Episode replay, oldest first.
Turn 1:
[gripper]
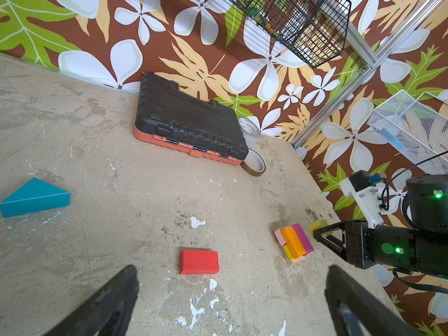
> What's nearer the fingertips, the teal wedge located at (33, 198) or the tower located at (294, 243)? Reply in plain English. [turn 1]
The teal wedge sits closer.
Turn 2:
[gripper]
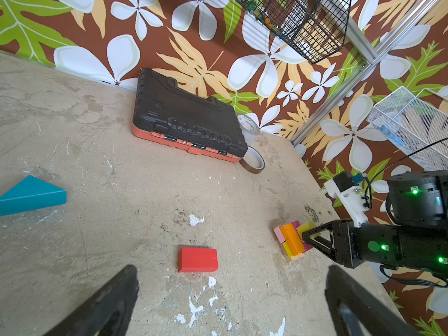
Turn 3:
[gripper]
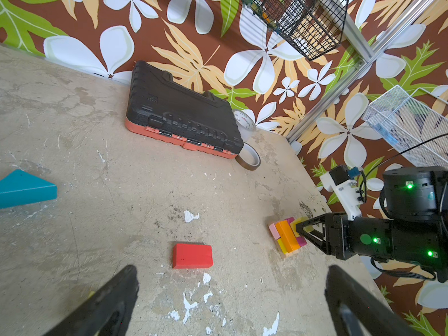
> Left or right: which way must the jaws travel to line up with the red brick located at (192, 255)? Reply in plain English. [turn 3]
Left for the red brick located at (192, 255).
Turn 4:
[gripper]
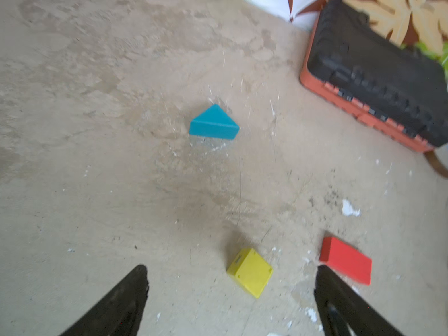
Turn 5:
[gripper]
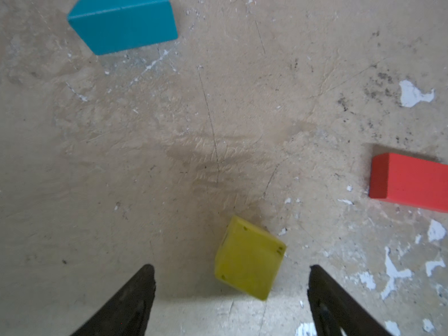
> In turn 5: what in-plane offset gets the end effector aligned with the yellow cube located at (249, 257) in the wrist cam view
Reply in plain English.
The move is 0.4 in right and 0.2 in up.
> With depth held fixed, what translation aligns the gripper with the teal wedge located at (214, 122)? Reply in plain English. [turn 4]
0.7 in left and 1.3 in up.
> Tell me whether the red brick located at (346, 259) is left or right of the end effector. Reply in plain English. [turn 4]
My answer: right.
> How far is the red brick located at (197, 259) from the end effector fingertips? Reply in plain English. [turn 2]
I estimate 8.5 in.
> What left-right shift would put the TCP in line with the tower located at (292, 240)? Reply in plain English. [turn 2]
5.0 in right, roughly.
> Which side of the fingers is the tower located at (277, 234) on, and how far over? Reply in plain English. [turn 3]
My estimate is 4.0 in right.
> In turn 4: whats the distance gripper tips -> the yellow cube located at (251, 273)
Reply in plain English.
3.7 in, roughly.
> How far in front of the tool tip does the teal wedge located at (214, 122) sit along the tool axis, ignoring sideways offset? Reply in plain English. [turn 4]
6.2 in along the approach axis.
